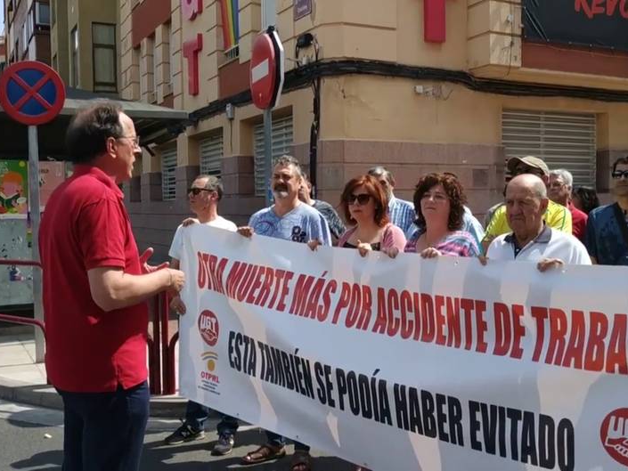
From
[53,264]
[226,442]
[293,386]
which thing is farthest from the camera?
[226,442]

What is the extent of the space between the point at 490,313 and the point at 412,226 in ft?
7.57

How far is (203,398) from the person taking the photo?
15.7 ft

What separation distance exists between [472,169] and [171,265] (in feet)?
20.5

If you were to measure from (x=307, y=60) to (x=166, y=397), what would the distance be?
565cm

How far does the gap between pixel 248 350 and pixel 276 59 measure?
7.58 feet

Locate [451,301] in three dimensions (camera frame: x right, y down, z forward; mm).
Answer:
(651, 313, 3436)

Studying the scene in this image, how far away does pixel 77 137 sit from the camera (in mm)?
2858

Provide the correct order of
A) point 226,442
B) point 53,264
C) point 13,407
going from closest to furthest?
point 53,264 → point 226,442 → point 13,407

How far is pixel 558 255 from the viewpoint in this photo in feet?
11.4

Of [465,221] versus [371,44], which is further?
[371,44]

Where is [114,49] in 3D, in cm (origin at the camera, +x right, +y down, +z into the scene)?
(-623, -583, 2320)

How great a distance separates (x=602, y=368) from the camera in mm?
2839

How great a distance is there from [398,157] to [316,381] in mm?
6419

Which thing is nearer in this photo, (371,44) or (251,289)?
(251,289)

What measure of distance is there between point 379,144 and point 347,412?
652 centimetres

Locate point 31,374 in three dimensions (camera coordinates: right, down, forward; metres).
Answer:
(-2.64, 1.30, 6.98)

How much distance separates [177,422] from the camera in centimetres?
586

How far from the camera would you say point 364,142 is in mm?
9860

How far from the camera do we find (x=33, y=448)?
5.26 meters

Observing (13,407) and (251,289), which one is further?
(13,407)

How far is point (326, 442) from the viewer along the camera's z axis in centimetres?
399

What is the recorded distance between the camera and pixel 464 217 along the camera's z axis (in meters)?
4.34
